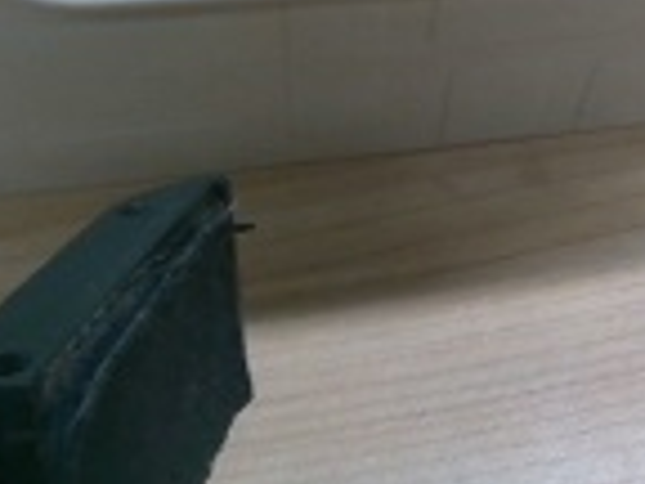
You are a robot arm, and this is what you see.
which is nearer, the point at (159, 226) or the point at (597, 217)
point at (159, 226)
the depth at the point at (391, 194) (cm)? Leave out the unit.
16.7
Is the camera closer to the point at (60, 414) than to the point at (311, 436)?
Yes.
